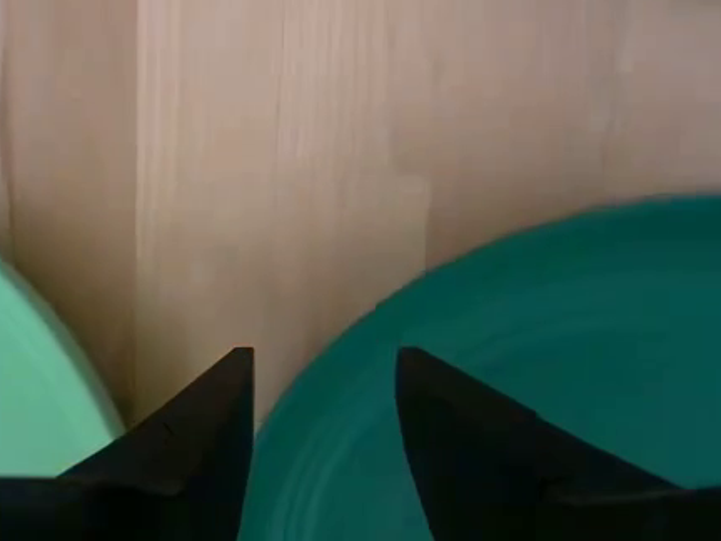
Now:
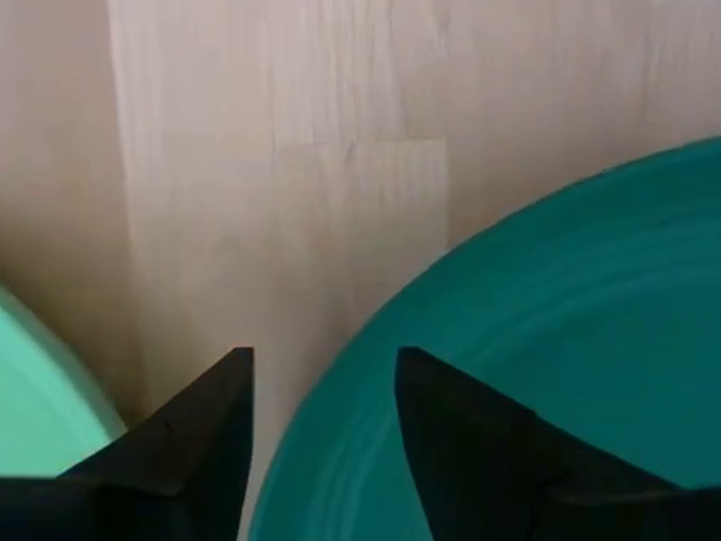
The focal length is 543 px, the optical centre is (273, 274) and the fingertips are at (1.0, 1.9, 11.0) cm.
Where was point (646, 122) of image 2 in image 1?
[606, 177]
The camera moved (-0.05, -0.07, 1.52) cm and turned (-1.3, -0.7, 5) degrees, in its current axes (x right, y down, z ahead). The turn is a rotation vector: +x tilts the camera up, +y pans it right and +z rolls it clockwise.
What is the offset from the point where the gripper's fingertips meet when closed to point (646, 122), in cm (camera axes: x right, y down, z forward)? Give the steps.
Match in image 1: (606, 177)
Lens distortion: small
Corrected for the turn = (606, 177) rotated by (1.3, 0.7, -5) degrees = (606, 134)
Parallax in x = 606 - 646 = -40 px
Pixels from centre = 606 - 273 = 333 px
Depth = (focal length * move right - pixels from centre * move ahead) / parallax = (543 * (-0.05) - 333 * 1.52) / (-40) = (-27.15 - 506.16) / (-40) = -533.31 / (-40) = 13.3 cm
Right of the camera ≈ 9.3 cm
Down from the camera ≈ -3.8 cm
From the fingertips = (right, down, depth) - fingertips = (9.3, -3.8, 13.3) - (1.0, 1.9, 11.0) = (8.3, -5.7, 2.3) cm
Is that point where the fingertips would close? no
